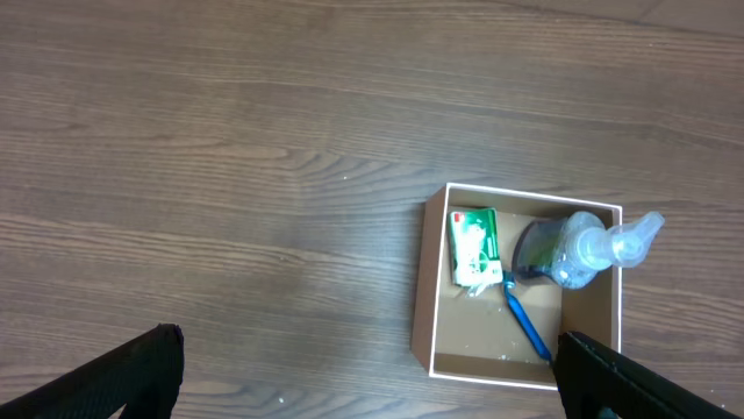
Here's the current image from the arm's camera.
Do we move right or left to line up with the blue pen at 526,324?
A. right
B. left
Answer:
A
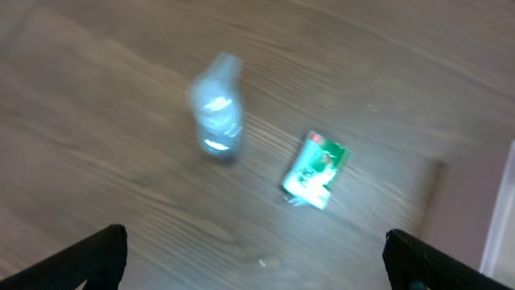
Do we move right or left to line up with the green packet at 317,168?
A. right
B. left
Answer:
A
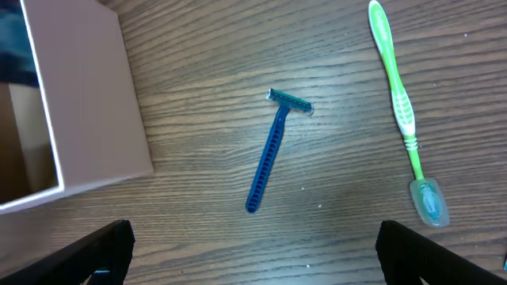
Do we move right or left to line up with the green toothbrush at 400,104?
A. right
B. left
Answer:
A
